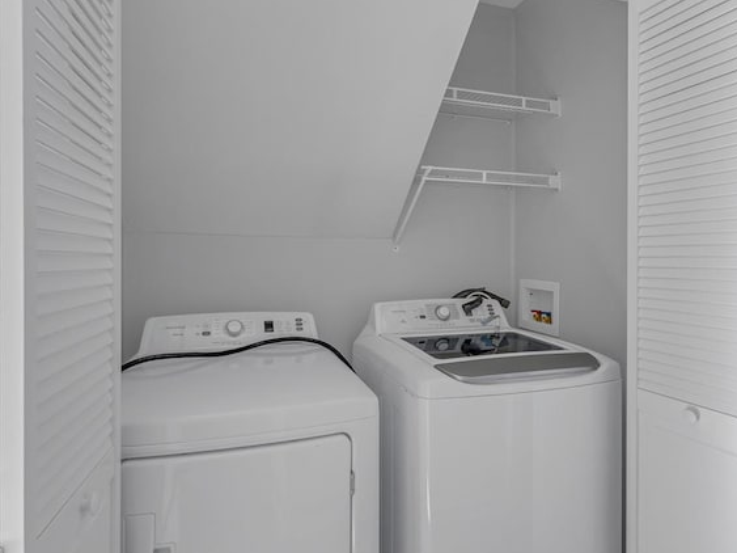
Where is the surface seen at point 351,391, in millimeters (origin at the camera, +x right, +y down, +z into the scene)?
(-49, 329, 1418)

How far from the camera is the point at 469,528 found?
1.46m

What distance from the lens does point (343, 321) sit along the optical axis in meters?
2.29

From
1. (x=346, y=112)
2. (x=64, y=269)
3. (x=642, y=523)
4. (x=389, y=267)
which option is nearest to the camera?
(x=64, y=269)

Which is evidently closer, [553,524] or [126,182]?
[553,524]

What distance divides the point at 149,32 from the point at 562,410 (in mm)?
1720

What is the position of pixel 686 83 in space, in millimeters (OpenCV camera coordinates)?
(799, -485, 1226)

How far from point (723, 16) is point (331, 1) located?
3.45 feet

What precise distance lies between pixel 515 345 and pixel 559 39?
1362 mm

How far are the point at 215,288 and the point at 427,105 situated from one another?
1162 mm

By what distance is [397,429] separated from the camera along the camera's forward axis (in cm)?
158

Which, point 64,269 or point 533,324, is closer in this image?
point 64,269

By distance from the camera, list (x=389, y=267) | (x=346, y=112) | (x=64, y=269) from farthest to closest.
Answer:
(x=389, y=267), (x=346, y=112), (x=64, y=269)

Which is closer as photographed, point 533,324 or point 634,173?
point 634,173

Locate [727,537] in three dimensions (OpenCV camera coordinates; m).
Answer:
(0.85, 0.62, 1.15)

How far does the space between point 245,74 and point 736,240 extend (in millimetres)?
1495

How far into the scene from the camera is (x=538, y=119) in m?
2.32

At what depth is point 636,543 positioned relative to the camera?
138 cm

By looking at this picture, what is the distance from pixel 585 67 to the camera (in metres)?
2.02

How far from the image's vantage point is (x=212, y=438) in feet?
4.02

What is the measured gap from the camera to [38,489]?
70cm

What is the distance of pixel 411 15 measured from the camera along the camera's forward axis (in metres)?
1.59

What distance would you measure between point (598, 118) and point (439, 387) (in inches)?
51.4
